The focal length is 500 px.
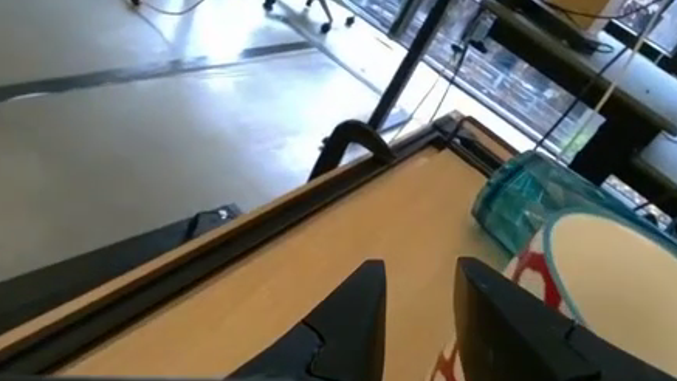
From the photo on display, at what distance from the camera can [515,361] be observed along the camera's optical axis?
0.065 metres

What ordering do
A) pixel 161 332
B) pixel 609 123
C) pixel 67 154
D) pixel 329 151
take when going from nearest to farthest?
pixel 161 332 < pixel 329 151 < pixel 609 123 < pixel 67 154

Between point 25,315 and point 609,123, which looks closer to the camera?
point 25,315

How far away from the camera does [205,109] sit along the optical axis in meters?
1.955

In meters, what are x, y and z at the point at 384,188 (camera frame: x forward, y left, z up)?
(0.317, -0.030, 0.002)

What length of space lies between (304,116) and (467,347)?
2183 millimetres

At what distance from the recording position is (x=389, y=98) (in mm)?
2279

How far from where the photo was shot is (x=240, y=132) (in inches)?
76.67

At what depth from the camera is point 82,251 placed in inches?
51.70

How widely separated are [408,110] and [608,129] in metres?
1.769

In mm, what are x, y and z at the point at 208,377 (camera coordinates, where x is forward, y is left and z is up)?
(178, 45, -65)

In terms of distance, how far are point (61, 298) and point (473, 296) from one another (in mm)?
745

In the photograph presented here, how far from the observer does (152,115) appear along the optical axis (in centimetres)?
180.6

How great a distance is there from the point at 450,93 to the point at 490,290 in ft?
10.148

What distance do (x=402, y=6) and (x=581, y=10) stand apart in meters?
2.478

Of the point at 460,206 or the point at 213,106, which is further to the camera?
the point at 213,106

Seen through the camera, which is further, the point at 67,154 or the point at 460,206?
the point at 67,154

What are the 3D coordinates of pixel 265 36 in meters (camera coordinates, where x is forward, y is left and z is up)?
(2.621, 0.374, 0.801)

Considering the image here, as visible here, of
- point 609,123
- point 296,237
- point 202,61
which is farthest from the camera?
point 202,61

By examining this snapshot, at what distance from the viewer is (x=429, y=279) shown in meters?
0.271

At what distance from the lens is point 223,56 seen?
230.1 centimetres

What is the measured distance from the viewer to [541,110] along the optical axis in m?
3.028

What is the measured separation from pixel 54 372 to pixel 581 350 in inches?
11.89
